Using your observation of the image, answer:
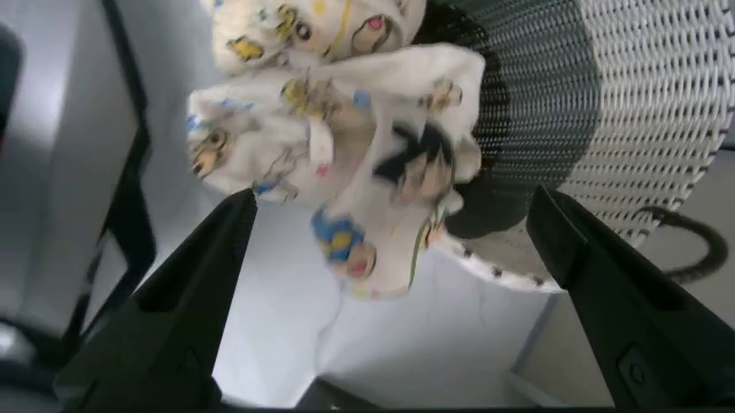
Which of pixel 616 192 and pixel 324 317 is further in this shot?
pixel 324 317

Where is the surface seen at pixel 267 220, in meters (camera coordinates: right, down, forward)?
(-0.176, 0.025, 0.662)

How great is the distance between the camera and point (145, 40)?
1.760 feet

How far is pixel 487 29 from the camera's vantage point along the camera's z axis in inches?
22.83

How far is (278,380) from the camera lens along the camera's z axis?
723mm

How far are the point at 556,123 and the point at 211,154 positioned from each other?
1.810 ft

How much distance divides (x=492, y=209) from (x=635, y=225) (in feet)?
0.604

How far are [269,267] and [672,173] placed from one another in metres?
0.609

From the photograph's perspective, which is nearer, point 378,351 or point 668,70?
point 668,70

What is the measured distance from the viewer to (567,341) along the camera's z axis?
3.213 feet

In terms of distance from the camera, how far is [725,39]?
0.414m

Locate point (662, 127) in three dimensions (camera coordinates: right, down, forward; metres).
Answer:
(0.396, -0.105, 0.485)

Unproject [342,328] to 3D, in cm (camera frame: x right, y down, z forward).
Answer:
(-4.7, 25.4, 76.8)

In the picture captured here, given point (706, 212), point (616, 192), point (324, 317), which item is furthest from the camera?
point (706, 212)

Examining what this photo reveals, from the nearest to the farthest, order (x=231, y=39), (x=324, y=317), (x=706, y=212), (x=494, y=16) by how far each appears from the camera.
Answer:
1. (x=231, y=39)
2. (x=494, y=16)
3. (x=324, y=317)
4. (x=706, y=212)

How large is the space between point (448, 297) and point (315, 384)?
1.183 feet

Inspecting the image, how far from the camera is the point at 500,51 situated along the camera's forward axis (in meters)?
0.600

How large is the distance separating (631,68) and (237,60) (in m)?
0.527

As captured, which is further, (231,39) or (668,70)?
(668,70)

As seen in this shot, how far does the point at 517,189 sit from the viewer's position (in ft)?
1.818

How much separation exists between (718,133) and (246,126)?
1.759 ft

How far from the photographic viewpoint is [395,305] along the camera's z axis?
0.817 m

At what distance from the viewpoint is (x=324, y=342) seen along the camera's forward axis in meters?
0.754
